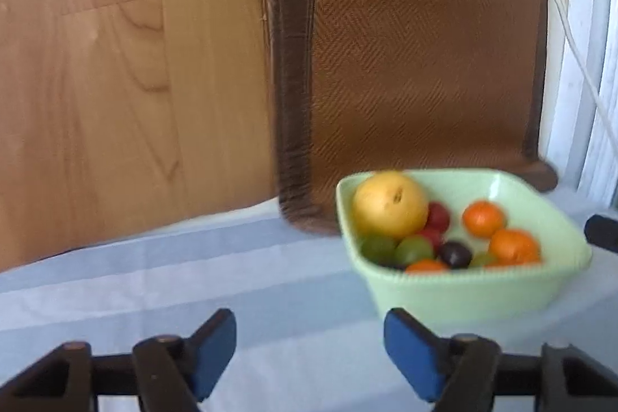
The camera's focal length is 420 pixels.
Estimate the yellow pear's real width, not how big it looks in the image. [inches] 2.5
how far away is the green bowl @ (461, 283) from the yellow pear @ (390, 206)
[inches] 4.3
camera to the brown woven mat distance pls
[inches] 16.3
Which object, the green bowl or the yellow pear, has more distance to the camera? yellow pear
